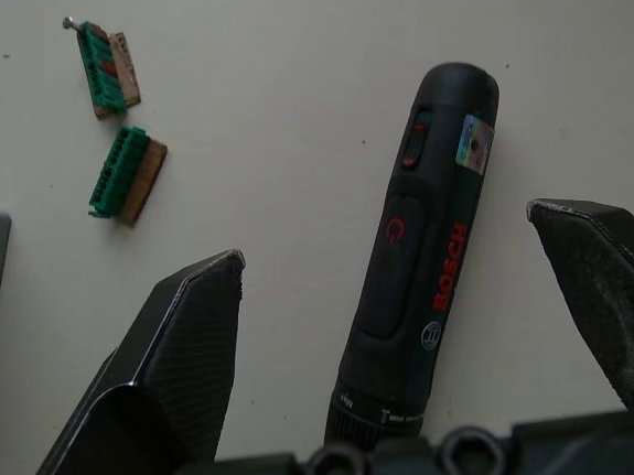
(1) I'm curious how long the green connector strip at (x=130, y=142) is.
Solution: Looks like 5 cm.
(2) Guess how far the dark electric screwdriver is from the lens.
Solution: It's roughly 16 cm from the lens.
